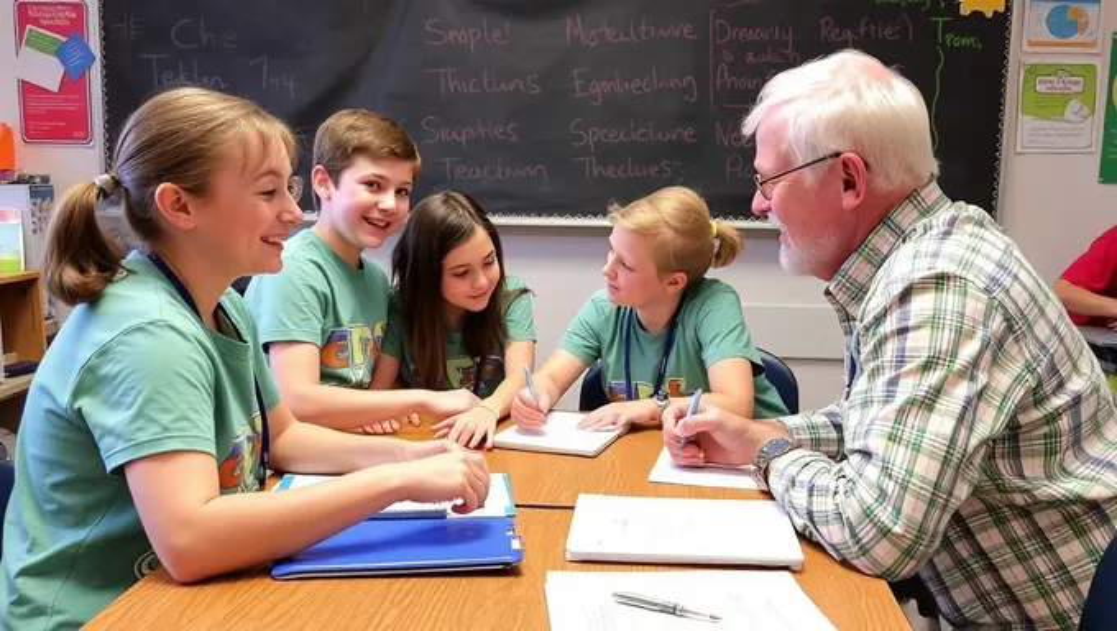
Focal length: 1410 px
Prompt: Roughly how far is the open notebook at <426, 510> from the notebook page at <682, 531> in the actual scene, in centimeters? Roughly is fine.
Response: Around 29 cm, point to point.

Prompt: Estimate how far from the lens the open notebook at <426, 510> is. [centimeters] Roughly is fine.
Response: Looks like 160 cm.

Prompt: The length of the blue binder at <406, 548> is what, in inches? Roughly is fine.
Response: I'd guess 10 in.

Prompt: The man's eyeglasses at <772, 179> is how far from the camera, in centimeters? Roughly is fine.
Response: It's roughly 178 cm from the lens.

